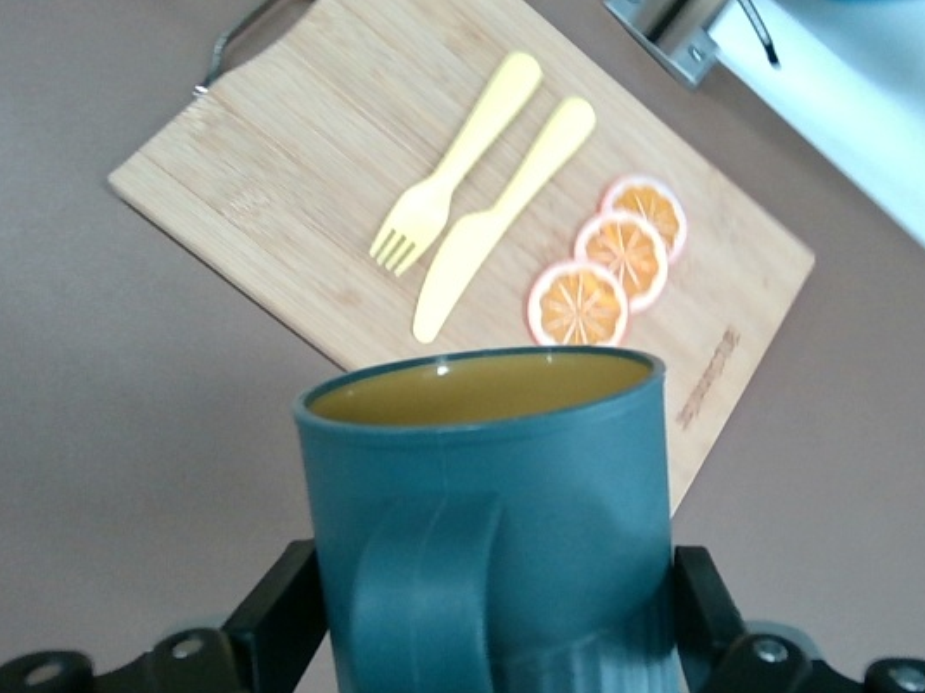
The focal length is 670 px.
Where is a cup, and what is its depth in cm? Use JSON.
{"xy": [488, 484], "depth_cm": 11.2}
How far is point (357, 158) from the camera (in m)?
0.350
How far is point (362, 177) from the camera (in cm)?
34.8
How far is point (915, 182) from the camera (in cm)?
51.3
